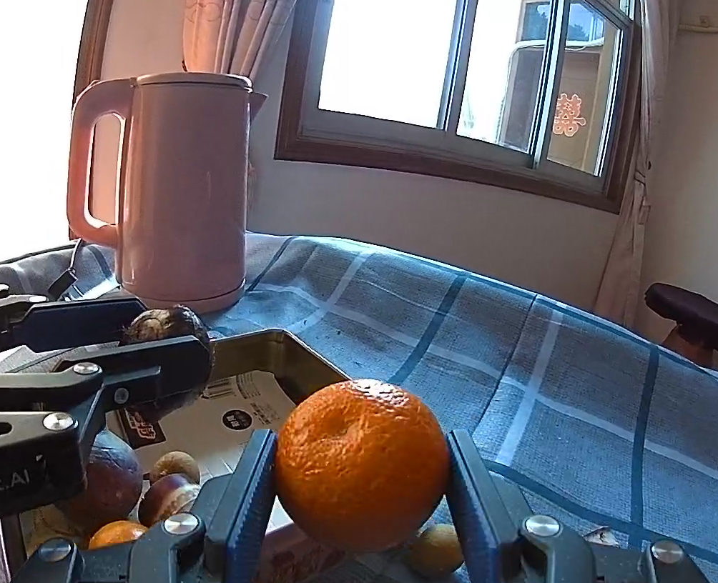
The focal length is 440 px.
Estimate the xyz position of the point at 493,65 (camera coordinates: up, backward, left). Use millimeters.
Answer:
(892, -1497, -518)

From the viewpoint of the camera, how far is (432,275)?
0.444 metres

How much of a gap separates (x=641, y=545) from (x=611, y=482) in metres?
0.060

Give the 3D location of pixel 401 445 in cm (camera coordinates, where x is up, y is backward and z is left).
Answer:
(-3.5, -9.7, -1.0)

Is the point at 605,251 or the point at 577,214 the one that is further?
the point at 605,251

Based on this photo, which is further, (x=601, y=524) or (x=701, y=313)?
(x=701, y=313)

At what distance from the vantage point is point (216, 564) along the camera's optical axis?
66 mm

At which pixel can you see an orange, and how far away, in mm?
(363, 461), 94 mm

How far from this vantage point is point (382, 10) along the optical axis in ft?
3.947

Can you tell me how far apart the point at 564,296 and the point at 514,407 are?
6.501 feet

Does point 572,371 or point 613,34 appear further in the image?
point 613,34

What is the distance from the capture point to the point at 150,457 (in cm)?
21.9

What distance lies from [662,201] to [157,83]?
101.28 inches

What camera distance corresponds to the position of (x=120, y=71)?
0.861m

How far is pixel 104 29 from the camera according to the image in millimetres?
792

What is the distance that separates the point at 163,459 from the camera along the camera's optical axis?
19.3 cm

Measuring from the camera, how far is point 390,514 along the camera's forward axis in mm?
90

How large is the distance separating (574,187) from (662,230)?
2.489 ft
